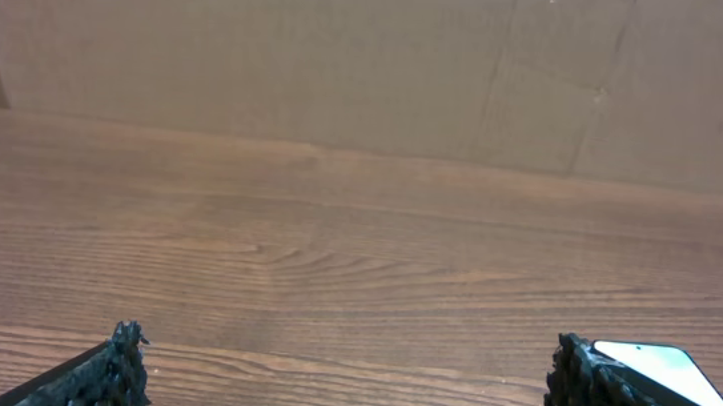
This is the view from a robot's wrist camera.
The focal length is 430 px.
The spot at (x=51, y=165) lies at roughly 481 mm from the camera.
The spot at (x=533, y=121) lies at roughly 602 mm from the camera.
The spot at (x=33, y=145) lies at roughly 520 mm from the camera.
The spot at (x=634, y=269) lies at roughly 439 mm from the camera.
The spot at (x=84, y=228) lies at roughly 392 mm from the camera.
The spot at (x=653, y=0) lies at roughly 527 mm from the camera.
